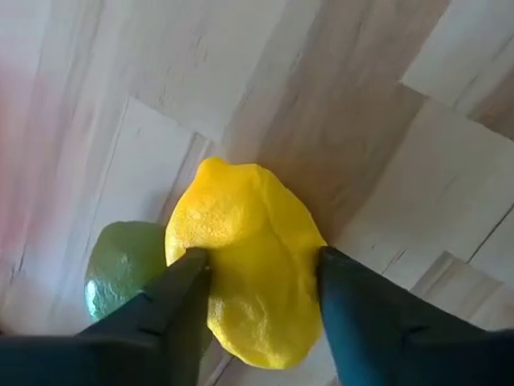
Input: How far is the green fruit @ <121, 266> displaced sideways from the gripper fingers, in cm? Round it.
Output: 4 cm to the left to line up with the green fruit @ <121, 266>.
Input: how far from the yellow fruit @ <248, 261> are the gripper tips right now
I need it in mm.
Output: Around 17 mm to the yellow fruit @ <248, 261>.
